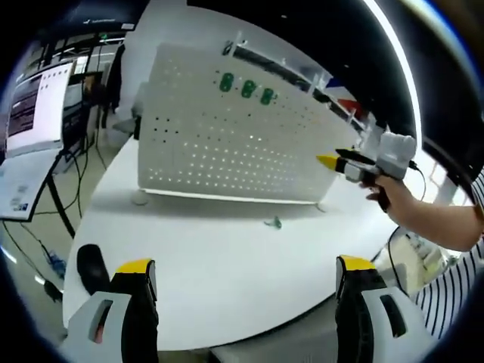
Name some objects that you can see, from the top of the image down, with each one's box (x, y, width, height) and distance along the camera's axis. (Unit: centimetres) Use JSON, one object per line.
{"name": "white pegboard", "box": [138, 45, 220, 158], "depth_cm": 34.7}
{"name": "small green object", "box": [219, 73, 15, 19], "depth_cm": 29.5}
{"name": "small green object", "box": [241, 80, 15, 18], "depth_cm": 31.7}
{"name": "small green object", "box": [260, 88, 14, 17], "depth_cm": 33.9}
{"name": "small green object", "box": [264, 216, 18, 14], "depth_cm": 47.4}

